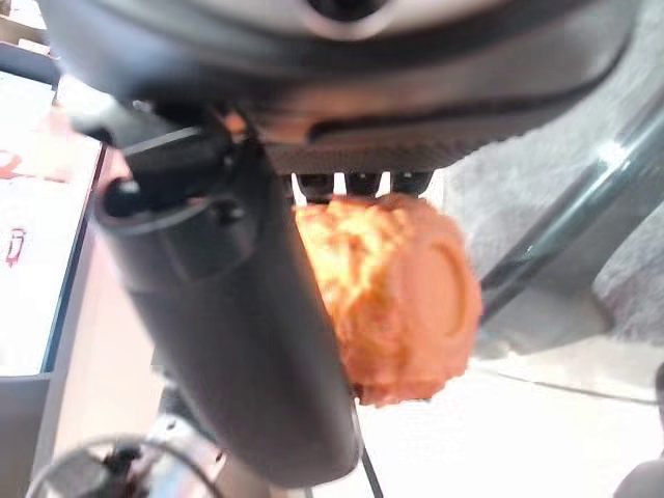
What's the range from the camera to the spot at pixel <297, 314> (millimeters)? 62 millimeters from the camera.
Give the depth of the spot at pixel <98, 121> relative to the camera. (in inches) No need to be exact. Maybe 2 inches.
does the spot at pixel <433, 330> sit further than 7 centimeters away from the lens yes
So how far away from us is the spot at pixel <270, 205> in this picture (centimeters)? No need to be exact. Looks like 5 centimeters.
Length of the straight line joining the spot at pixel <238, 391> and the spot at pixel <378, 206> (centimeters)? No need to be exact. Best guess: 8 centimeters.
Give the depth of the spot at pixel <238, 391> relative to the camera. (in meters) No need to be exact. Close to 0.06 meters.
